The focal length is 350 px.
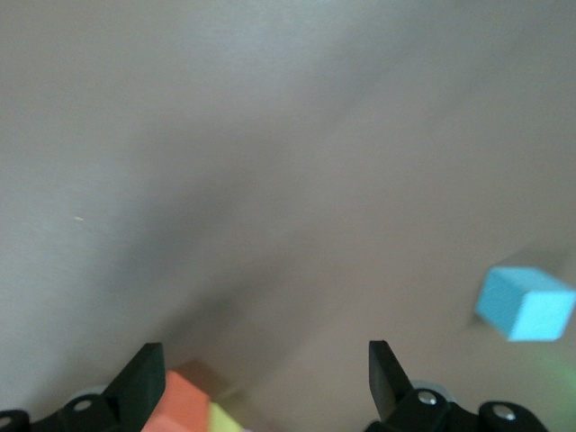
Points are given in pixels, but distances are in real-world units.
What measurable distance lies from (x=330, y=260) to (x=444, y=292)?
14.9cm

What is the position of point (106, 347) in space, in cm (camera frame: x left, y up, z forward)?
(19.8, -14.1, 37.3)

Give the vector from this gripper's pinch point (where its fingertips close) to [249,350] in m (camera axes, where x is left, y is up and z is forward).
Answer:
(0.036, -0.093, 0.236)

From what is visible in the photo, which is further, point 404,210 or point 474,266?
point 474,266

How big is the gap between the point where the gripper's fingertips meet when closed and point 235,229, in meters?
0.19

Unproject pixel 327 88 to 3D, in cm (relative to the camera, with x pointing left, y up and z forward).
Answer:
(-3.3, 11.5, 31.0)

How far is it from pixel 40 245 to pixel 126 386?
27.9 centimetres

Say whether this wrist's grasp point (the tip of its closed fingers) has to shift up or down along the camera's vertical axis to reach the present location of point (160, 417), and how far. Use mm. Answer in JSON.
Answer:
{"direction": "down", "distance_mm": 136}

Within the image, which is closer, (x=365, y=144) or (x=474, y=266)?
(x=365, y=144)

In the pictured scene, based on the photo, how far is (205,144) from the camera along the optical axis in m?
0.31

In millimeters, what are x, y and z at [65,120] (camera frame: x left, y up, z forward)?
(189, 82, 290)

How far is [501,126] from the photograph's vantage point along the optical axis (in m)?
0.34

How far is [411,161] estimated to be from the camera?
34.5cm

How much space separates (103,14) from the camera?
268mm

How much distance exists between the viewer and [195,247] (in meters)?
0.35

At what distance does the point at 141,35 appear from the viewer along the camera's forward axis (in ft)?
0.91

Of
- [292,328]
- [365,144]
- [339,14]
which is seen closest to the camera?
[339,14]

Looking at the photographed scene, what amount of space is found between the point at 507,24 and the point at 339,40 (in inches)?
6.10

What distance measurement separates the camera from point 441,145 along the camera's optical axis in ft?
1.12

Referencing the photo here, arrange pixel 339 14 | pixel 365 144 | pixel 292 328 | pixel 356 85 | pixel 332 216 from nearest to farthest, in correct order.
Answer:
pixel 339 14
pixel 356 85
pixel 365 144
pixel 332 216
pixel 292 328

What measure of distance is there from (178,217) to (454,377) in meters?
0.41

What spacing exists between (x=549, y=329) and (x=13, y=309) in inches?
21.89

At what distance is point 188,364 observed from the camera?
0.40 m

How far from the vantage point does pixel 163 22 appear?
10.84 inches

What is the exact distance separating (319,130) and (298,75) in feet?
0.17

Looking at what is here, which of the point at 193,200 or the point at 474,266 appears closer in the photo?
the point at 193,200

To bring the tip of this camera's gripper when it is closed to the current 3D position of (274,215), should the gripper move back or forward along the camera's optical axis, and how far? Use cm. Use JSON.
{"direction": "forward", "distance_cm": 18.2}
